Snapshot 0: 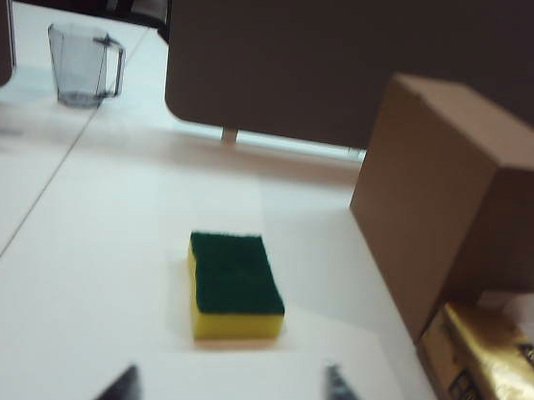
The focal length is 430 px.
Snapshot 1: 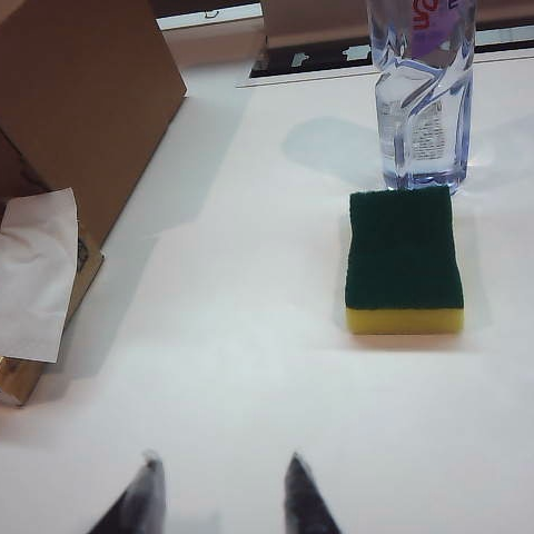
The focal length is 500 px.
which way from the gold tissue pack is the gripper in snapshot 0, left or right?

left

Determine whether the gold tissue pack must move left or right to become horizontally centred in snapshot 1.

right

